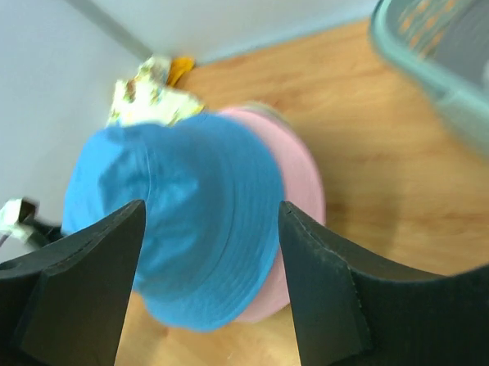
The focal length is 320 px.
If this photo were mirrored by mistake, on which side of the blue hat would the pink brim appear, left or right? -> left
Should someone push the pink brim rightward, as the camera sees it, to bring it within the gripper's reach? -> no
